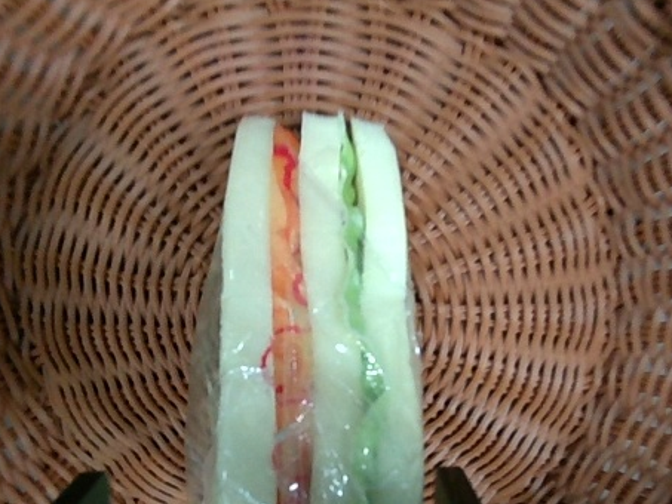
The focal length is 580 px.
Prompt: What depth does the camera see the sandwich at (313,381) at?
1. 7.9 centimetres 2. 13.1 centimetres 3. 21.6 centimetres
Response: 2.

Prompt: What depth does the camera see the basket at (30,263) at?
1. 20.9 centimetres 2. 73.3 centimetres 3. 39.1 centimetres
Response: 1.

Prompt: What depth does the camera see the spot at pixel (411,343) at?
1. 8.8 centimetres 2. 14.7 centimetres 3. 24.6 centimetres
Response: 2.

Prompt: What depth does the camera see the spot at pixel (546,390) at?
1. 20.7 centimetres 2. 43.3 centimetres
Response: 1.

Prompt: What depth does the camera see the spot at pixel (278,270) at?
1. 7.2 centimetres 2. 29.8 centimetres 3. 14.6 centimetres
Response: 3.

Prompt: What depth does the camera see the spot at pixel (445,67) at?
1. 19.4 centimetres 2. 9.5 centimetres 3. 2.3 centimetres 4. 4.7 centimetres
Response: 1.

